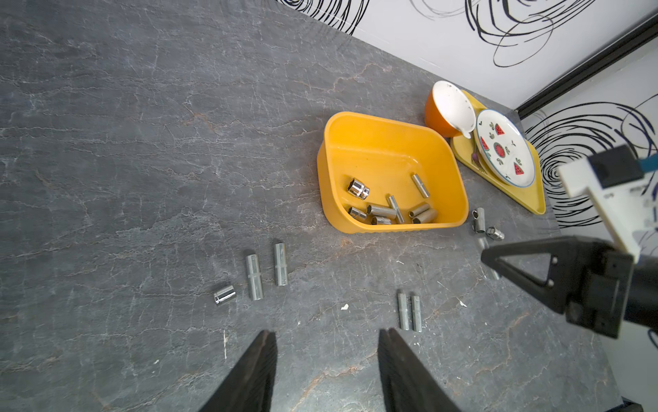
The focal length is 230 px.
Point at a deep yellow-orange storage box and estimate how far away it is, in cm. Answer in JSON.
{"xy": [373, 143], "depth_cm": 39.4}
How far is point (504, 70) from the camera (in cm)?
62.9
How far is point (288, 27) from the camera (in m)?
0.434
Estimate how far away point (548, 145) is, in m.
0.689
